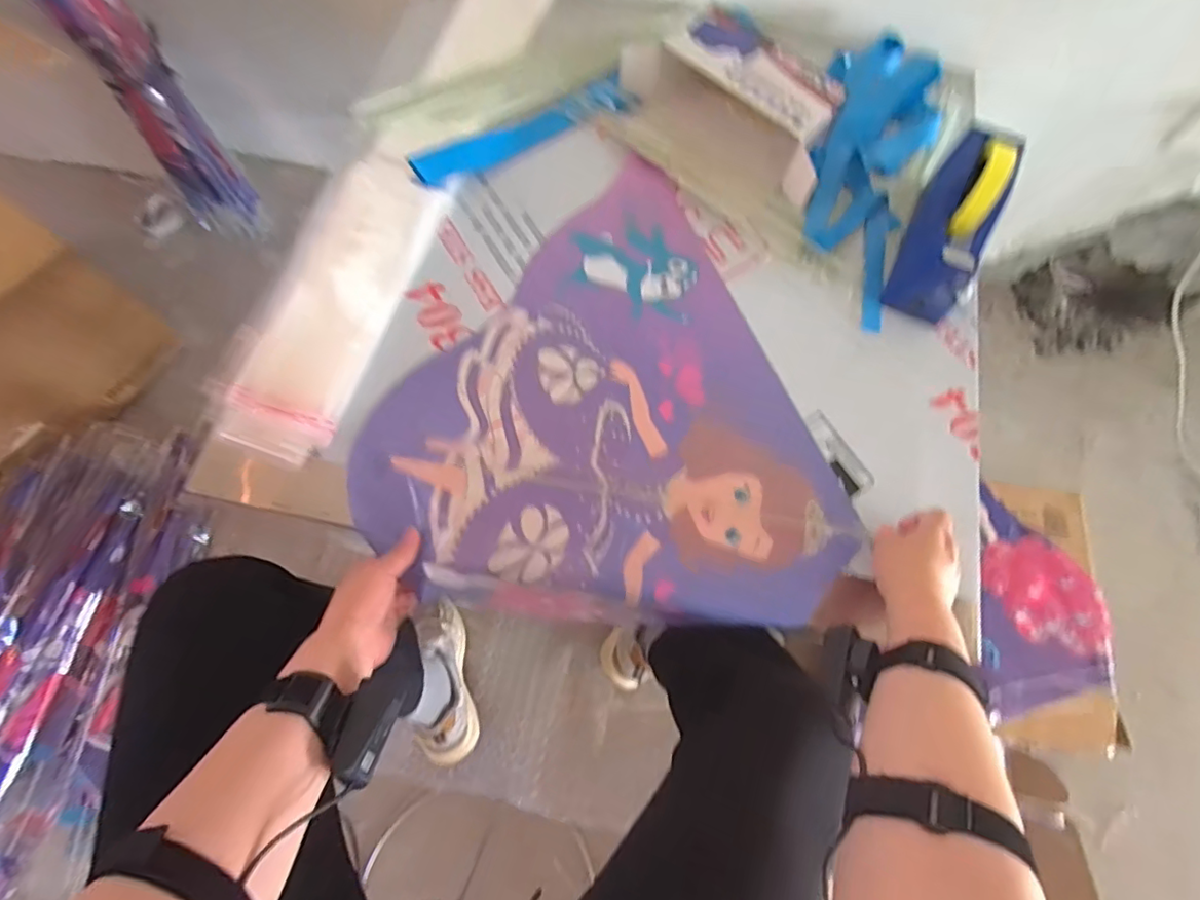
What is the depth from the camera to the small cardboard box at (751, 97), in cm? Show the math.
Opposite edges: (624, 56), (813, 187)
True size parallel to the image plane ≈ 28.3 cm
Size in the image = √((813 − 624)² + (187 − 56)²) = 230 px
Focal length ≈ 570 px
Distance = focal length × true size ÷ size in the image = 570 × 28.3 ÷ 230 = 70.1 cm
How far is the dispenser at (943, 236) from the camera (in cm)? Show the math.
Opposite edges: (992, 130), (913, 318)
True size parallel to the image plane ≈ 22.7 cm
Size in the image = √((992 − 913)² + (318 − 130)²) = 204 px
Distance = focal length × true size ÷ size in the image = 570 × 22.7 ÷ 204 = 63.4 cm
